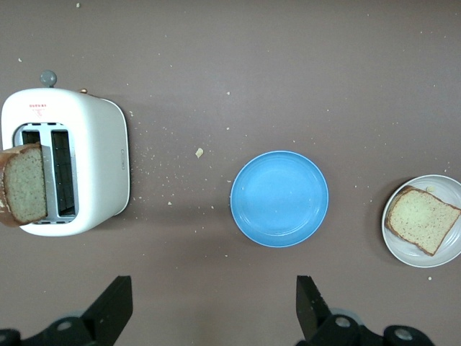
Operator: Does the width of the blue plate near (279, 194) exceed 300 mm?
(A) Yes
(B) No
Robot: B
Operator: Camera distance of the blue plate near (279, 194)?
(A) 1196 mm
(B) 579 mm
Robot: B
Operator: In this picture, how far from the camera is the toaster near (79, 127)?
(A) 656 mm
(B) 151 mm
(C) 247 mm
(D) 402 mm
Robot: D
